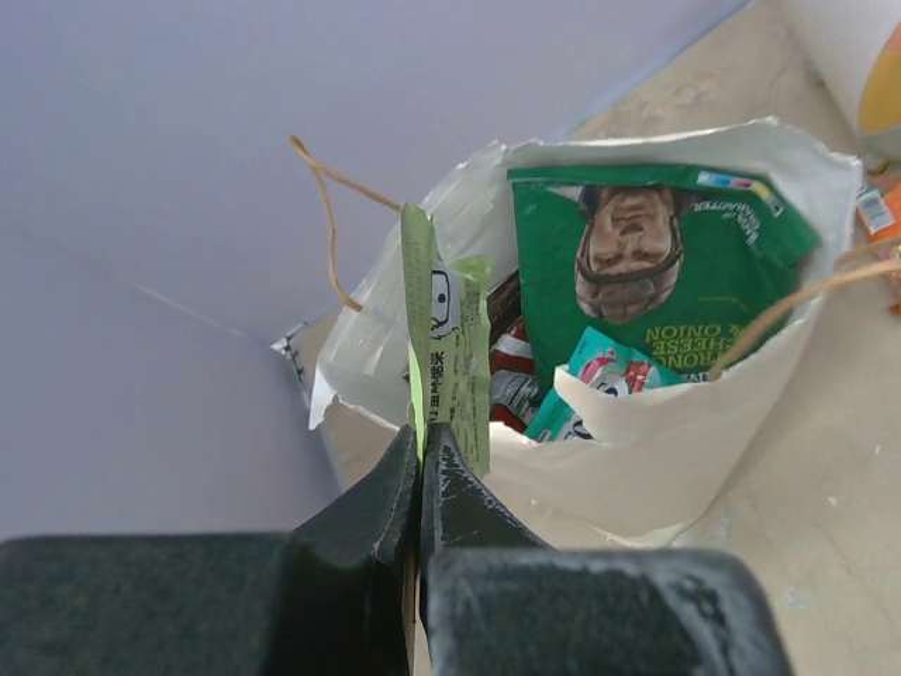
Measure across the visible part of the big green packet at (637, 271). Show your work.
True size ≈ 16.9 cm
Endpoints: (520, 278), (798, 263)
Apparent size = √((798 − 520)² + (278 − 263)²) = 278 px
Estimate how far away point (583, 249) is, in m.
0.372
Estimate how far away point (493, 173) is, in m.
0.348
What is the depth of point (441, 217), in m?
0.363
